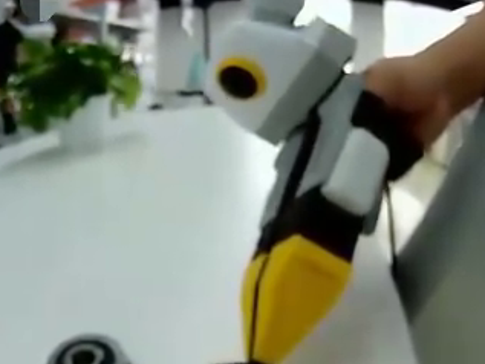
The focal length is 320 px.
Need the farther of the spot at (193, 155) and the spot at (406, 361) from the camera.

spot at (193, 155)

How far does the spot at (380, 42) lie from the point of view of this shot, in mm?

4480

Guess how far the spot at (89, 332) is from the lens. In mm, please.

164

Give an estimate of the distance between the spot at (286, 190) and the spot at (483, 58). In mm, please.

173

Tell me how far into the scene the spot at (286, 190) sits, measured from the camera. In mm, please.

168

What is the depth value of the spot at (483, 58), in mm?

170

